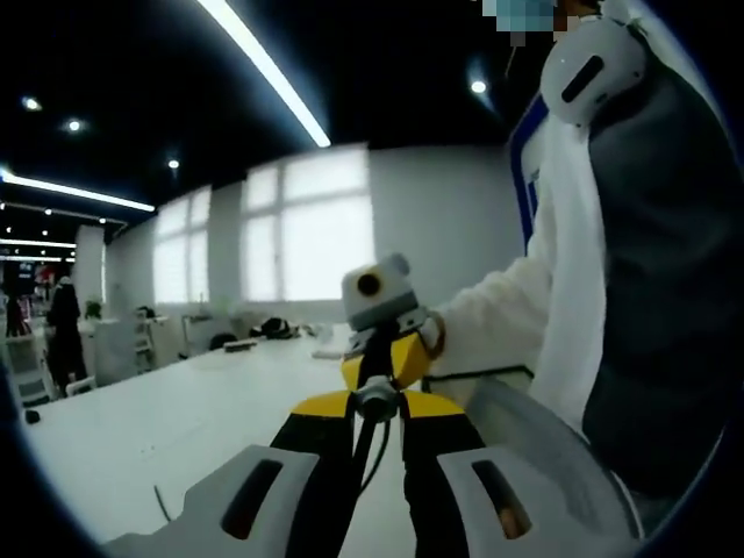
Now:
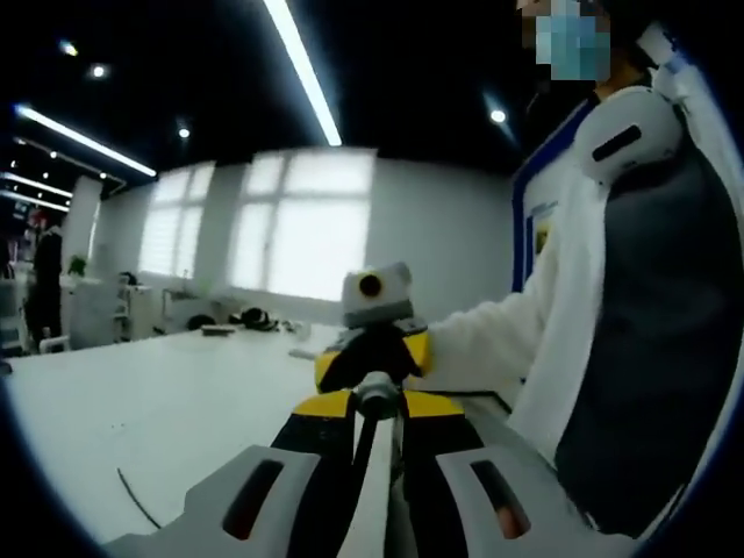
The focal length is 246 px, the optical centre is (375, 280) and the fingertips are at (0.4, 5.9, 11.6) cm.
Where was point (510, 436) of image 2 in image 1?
[531, 406]
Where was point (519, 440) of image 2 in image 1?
[540, 409]
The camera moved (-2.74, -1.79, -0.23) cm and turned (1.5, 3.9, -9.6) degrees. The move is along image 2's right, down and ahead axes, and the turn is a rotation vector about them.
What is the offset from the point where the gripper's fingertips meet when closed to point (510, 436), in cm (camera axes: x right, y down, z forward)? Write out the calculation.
In image 1: (531, 406)
Lens distortion: too large to triangulate
Depth ≈ 21.9 cm
Right of the camera ≈ 16.4 cm
Down from the camera ≈ 18.9 cm
From the fingertips = (right, down, depth) − fingertips = (16.4, 18.9, 21.9) − (0.4, 5.9, 11.6) = (16.0, 13.0, 10.3) cm
Is that point where the fingertips would close? no
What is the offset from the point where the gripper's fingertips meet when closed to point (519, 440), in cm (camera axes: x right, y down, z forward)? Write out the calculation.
In image 1: (540, 409)
Lens distortion: too large to triangulate
Depth ≈ 20.7 cm
Right of the camera ≈ 17.0 cm
Down from the camera ≈ 18.9 cm
From the fingertips = (right, down, depth) − fingertips = (17.0, 18.9, 20.7) − (0.4, 5.9, 11.6) = (16.6, 13.0, 9.1) cm
Is that point where the fingertips would close? no
